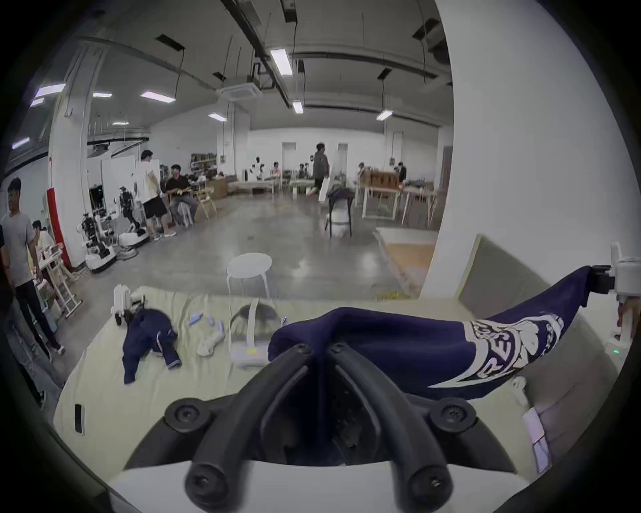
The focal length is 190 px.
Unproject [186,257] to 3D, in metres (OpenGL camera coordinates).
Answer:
(-1.931, -0.005, -2.294)

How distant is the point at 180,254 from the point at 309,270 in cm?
203.6

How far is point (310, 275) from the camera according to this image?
2007mm

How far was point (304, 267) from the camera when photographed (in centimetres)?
215.4

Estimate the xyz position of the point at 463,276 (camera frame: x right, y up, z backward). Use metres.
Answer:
(0.763, -0.100, -0.826)

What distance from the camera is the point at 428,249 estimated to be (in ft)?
8.56

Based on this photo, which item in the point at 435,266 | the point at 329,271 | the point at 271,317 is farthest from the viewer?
the point at 329,271

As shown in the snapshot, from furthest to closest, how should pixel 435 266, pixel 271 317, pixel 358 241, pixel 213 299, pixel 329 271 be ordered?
pixel 358 241, pixel 329 271, pixel 435 266, pixel 213 299, pixel 271 317

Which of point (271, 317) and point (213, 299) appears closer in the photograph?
point (271, 317)

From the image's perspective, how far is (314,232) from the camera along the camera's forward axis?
319.6cm

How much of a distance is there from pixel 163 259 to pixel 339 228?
277.8 centimetres

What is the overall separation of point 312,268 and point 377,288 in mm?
754

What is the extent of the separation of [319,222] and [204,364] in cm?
335.6

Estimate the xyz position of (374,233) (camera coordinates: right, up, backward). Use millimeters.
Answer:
(934, 419, -3212)

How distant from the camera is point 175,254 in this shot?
234.3cm

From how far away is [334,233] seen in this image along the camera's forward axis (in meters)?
2.99

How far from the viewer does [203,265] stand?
216.2 centimetres

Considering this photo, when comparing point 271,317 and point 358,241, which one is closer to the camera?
point 271,317

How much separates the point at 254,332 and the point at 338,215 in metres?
2.51

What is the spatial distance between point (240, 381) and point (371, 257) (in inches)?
85.26

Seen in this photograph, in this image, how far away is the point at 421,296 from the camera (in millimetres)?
1420

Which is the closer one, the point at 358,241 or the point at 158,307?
the point at 158,307

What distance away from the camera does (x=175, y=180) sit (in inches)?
112.91
